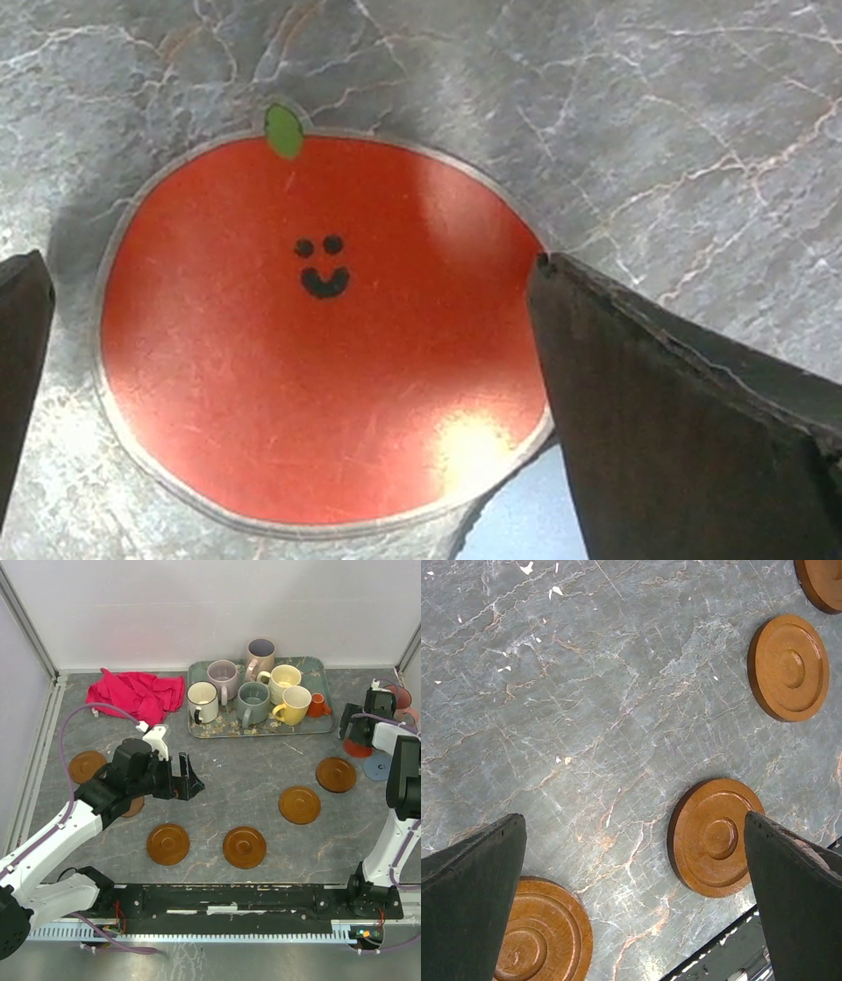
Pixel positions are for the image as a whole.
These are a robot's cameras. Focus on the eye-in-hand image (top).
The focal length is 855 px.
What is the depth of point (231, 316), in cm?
15.8
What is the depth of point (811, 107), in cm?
15.1
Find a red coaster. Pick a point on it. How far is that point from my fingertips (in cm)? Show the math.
Where the fingertips would meet: pixel (286, 270), depth ~ 15.0 cm
Red coaster: pixel (312, 350), depth ~ 15.9 cm
Ahead = object depth - fingertip depth = 15.9 - 15.0 = 0.9 cm
Right of the fingertips ~ 0.5 cm
Down from the fingertips ~ 1.6 cm
Distance = sqrt(ahead**2 + right**2 + down**2) = sqrt(0.9**2 + 0.5**2 + 1.6**2) = 1.9 cm
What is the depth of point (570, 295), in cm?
12.8
